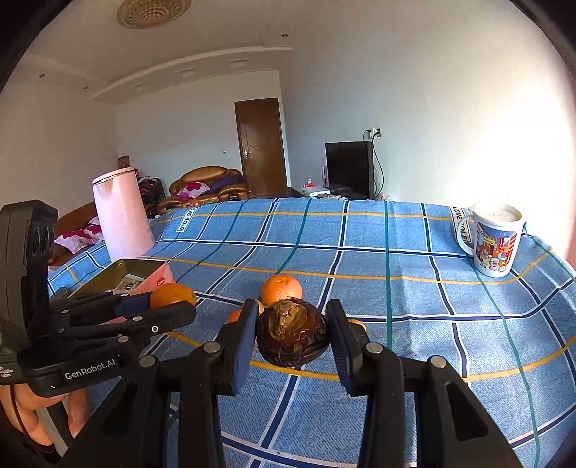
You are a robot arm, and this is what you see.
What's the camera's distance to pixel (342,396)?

141 millimetres.

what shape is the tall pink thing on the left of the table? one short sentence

It is roughly cylindrical.

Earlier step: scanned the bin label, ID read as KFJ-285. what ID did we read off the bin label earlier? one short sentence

The bin label ID was KFJ-285.

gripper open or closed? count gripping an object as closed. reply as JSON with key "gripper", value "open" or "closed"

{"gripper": "closed"}

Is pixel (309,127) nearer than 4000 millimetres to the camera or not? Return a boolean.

True

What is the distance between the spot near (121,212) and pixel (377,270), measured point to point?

531 millimetres.

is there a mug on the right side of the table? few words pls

Yes, there is.

